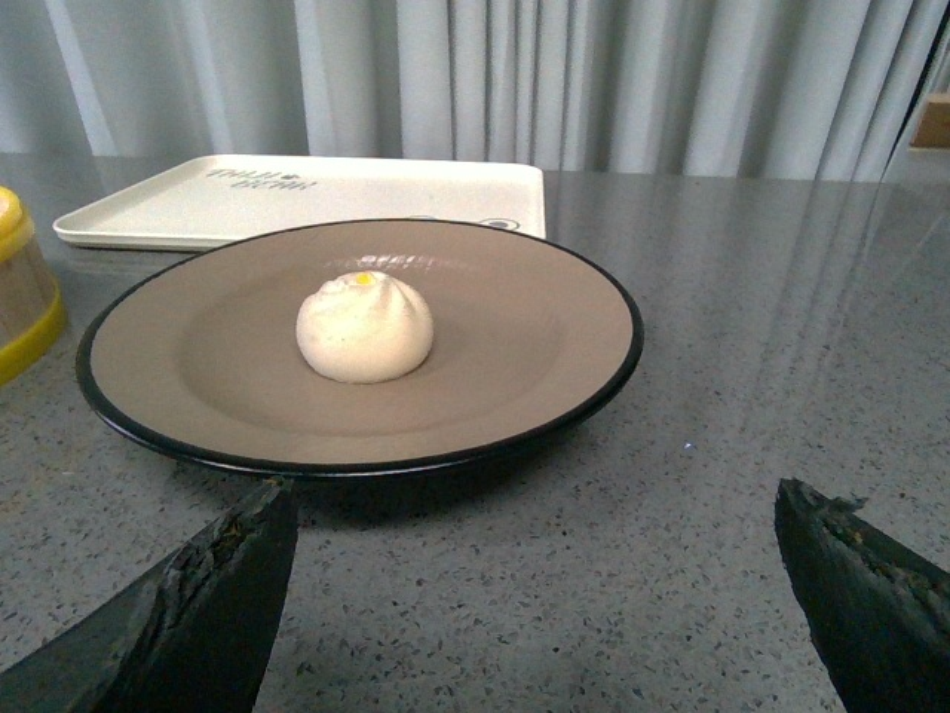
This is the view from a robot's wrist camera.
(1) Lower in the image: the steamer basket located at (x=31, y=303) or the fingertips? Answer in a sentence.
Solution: In the image, the fingertips appear lower than the steamer basket located at (x=31, y=303).
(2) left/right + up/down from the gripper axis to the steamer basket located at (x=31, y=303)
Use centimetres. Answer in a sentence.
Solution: To line the gripper up with the steamer basket located at (x=31, y=303) in its own frame, it should move 23.6 centimeters to the left and 5.4 centimeters down.
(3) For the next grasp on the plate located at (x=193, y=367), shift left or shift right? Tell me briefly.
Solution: Confirmed: left.
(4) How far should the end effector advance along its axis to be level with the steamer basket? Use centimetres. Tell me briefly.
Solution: Around 19.8 centimeters forward.
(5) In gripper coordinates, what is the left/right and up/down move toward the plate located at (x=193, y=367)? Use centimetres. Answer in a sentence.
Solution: Aligning the claw with the plate located at (x=193, y=367) in the gripper's frame takes 12.3 centimeters to the left and 5.2 centimeters down.
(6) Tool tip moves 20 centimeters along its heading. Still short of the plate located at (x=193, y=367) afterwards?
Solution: no
